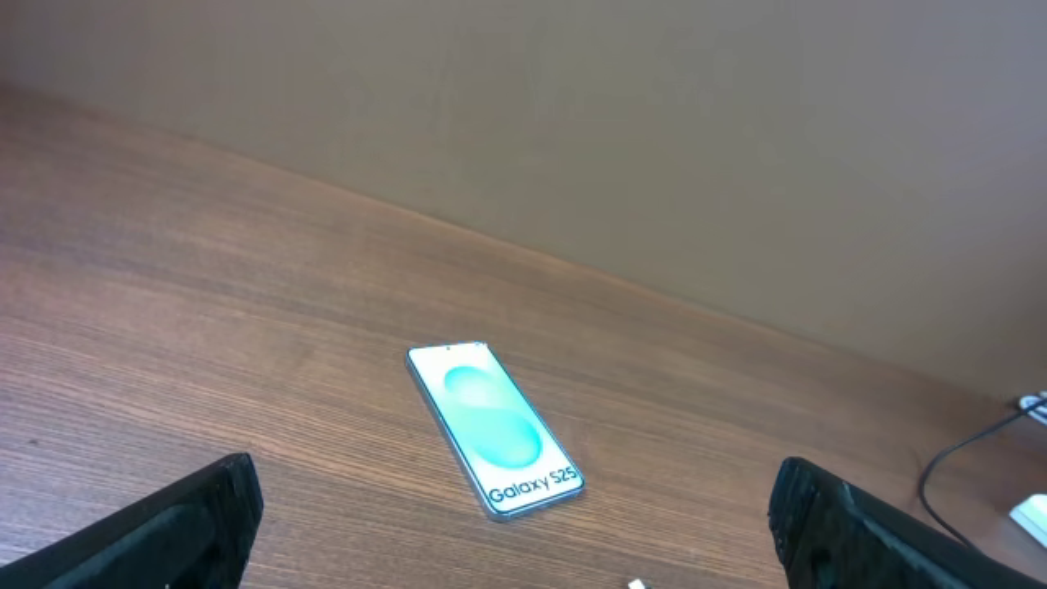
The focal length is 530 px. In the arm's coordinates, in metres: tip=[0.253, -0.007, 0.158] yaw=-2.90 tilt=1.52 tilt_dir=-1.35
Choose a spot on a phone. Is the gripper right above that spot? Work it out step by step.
Phone: pixel (521, 472)
Spot straight below the gripper: below the image
Gap right in the image ≈ 0.057 m
Gap up in the image ≈ 0.165 m
Image right, in the arm's axes = (cos(yaw), sin(yaw)) = (cos(-2.90), sin(-2.90)) = (-0.971, -0.239)
Image up, in the arm's axes = (-sin(yaw), cos(yaw)) = (0.239, -0.971)
Move = gap right × image right + gap up × image up = 0.057 × (-0.971, -0.239) + 0.165 × (0.239, -0.971) = (-0.016, -0.174) m
Goal = tip + move = (0.253, -0.007) + (-0.016, -0.174) = (0.237, -0.181) m
Length of the move = √((-0.016)² + (-0.174)²) = 0.175 m
Lined up (within 0.02 m)? 0.175 ≥ 0.02, so no
